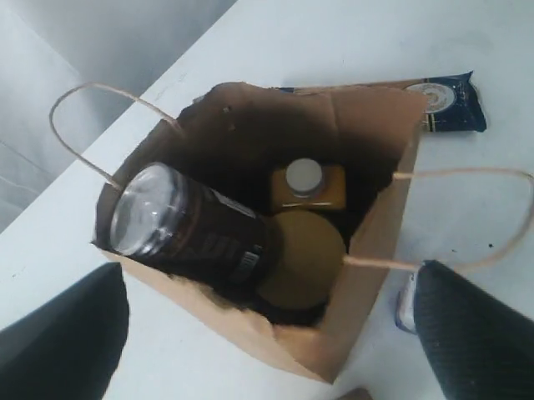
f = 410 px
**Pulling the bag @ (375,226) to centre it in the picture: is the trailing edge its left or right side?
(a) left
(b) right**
(b)

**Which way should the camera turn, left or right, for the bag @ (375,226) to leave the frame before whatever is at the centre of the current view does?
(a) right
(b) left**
(b)

